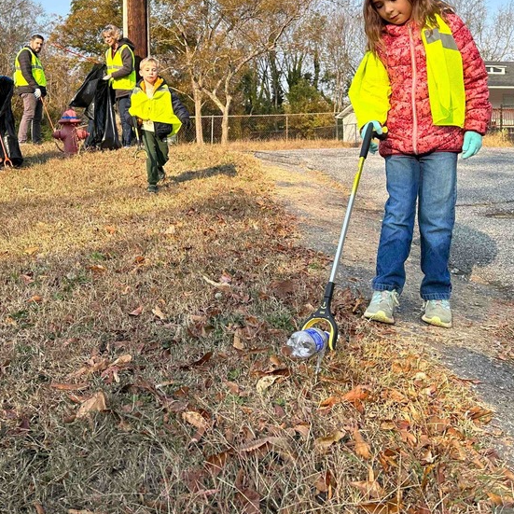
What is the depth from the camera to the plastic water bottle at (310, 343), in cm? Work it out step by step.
Edge pixels: (286, 343), (329, 343)
Real size across the view ~ 17.6 cm
Size in the image = 329 - 286 = 43 px
Focal length ~ 620 px
Distance = focal length * real size / size in the image = 620 * 17.6 / 43 = 253.8 cm
